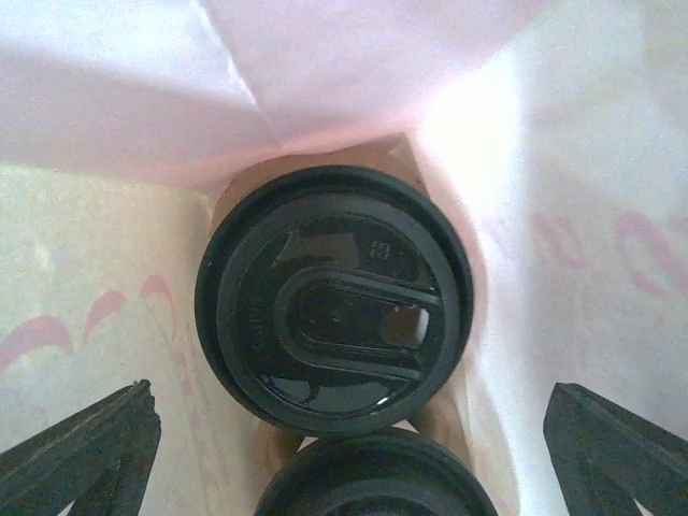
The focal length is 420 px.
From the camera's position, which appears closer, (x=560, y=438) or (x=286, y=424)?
(x=560, y=438)

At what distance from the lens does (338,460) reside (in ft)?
0.47

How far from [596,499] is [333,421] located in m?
0.07

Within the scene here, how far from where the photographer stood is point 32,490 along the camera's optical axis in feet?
0.19

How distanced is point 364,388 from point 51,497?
8.7cm

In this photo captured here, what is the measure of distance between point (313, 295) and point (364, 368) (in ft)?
0.09

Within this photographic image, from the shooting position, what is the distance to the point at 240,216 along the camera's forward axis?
12.3 cm

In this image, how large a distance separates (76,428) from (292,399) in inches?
2.74

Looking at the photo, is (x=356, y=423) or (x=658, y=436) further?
(x=356, y=423)

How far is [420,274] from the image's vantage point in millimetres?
130

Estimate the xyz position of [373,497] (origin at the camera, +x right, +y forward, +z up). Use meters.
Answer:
(0.011, 0.137, -0.078)

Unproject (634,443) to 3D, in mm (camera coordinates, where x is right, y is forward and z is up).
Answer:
(46, 65, -29)

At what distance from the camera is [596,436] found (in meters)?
0.07

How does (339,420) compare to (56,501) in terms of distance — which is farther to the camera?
(339,420)

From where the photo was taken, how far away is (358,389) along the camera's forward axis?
132 mm

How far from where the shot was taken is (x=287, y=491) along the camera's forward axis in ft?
0.47

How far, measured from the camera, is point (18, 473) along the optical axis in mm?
57

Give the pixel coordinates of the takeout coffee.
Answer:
(333,323)
